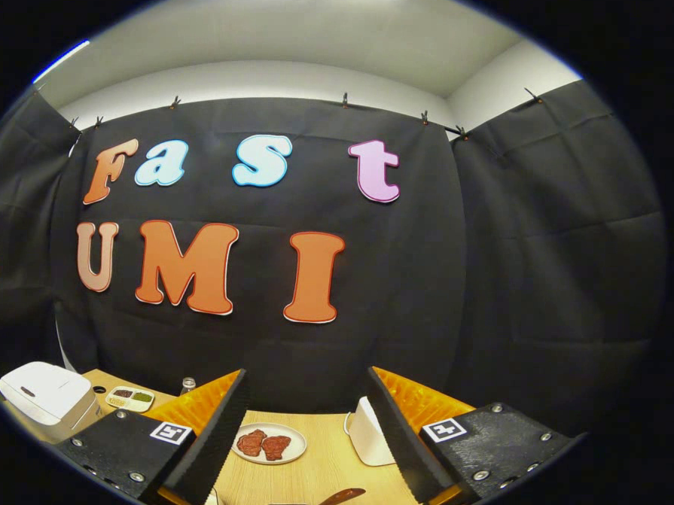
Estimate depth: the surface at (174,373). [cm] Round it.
roughly 55 centimeters
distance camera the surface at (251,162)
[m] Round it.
roughly 0.70 meters
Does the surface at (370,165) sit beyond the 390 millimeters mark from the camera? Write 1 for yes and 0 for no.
1
